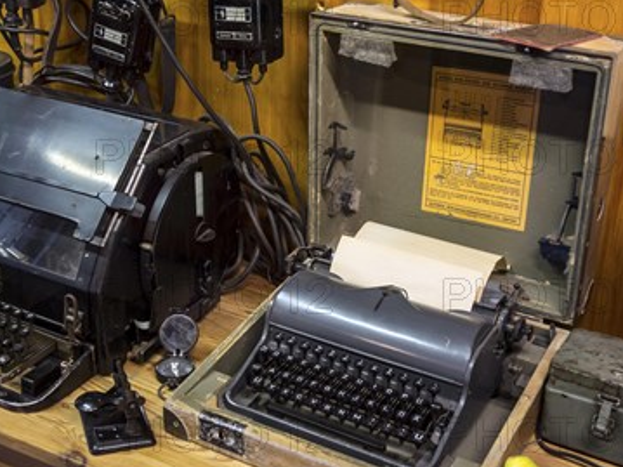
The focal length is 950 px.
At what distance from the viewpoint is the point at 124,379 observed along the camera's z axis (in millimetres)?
1370

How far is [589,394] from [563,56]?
1.50 feet

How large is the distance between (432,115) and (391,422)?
53 cm

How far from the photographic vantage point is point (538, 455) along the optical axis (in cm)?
134

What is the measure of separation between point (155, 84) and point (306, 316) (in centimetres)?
69

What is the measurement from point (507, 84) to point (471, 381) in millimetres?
477

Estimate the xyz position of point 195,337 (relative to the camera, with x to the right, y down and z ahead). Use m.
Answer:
(-0.17, 0.16, 1.42)

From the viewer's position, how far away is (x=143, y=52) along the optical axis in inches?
62.2

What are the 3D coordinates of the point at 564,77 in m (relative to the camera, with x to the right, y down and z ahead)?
(0.34, -0.21, 1.30)

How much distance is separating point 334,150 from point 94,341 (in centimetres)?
51

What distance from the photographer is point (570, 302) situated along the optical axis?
1.46 metres

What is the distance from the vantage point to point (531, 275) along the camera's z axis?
5.01ft

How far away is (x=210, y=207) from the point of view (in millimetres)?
1517

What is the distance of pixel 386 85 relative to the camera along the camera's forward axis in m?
1.55

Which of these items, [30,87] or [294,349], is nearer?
[294,349]

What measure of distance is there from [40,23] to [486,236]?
953mm

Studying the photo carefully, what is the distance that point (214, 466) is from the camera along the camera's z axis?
125 centimetres

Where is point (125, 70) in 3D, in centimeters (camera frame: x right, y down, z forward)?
(-31, -27, 157)

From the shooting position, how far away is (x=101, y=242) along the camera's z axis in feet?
4.36
